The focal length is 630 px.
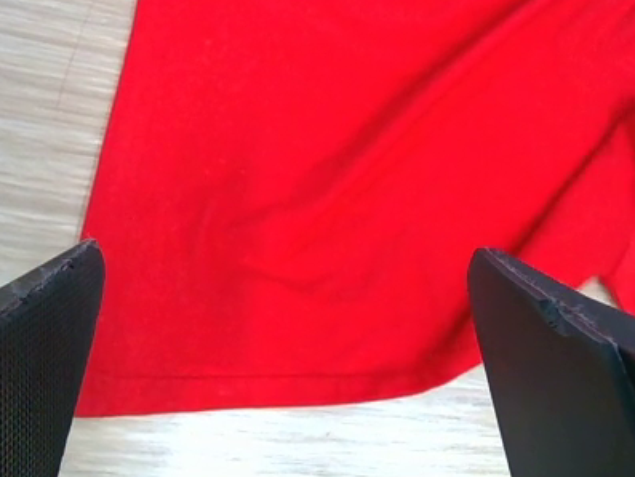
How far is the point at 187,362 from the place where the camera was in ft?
1.175

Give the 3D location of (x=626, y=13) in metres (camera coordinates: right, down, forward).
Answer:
(0.235, -0.171, 0.467)

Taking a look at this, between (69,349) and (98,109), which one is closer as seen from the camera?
(69,349)

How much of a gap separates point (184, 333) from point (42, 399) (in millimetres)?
245

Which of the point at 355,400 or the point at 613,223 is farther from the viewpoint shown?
the point at 613,223

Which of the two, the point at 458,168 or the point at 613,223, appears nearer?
the point at 458,168

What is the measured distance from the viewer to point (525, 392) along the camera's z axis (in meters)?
0.120

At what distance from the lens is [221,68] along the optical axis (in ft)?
1.243

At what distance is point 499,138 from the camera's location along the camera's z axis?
0.426m

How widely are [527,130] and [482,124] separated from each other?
1.37 inches

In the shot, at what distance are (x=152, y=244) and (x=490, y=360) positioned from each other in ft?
0.837

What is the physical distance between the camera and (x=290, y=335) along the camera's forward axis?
37.5 centimetres

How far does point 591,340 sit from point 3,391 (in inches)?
3.56

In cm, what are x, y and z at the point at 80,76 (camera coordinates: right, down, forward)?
(-13.8, -9.5, 35.7)

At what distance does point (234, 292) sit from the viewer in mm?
369

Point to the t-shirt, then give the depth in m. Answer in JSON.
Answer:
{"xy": [432, 85], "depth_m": 0.416}

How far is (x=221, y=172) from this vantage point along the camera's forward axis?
37.3cm

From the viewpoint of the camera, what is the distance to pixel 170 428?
0.354 m
